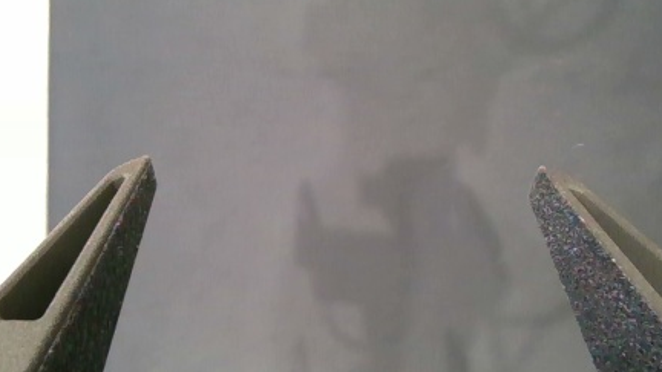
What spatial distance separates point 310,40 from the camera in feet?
1.109

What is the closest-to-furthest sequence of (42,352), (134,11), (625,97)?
(42,352) → (625,97) → (134,11)

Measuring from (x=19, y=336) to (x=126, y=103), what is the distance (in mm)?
321

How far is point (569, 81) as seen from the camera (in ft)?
1.028

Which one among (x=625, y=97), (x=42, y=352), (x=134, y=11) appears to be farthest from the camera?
(x=134, y=11)

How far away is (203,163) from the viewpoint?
35.5 cm

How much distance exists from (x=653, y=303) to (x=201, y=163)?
1.017 feet

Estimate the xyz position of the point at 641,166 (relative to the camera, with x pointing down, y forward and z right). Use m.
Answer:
(-0.012, 0.309, 0.186)

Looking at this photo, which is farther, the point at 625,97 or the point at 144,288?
the point at 144,288

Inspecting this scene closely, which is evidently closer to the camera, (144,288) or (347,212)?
(347,212)

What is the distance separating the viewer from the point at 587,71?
1.021ft

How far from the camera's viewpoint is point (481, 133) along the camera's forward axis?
1.061 ft

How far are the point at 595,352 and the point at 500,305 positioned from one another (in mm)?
237

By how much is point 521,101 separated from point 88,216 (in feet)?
0.933

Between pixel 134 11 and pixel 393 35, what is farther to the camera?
pixel 134 11

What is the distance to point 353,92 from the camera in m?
0.335

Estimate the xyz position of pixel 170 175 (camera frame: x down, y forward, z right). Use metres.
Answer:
(-0.008, 0.359, -0.118)

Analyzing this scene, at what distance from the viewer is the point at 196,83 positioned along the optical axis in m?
0.352

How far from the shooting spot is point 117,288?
3.83 inches

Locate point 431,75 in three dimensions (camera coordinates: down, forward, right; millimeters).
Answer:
(-71, 327, 64)

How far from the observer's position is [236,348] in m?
0.358

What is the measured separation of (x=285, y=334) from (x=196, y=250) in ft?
0.291

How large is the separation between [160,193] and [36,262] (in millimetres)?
288
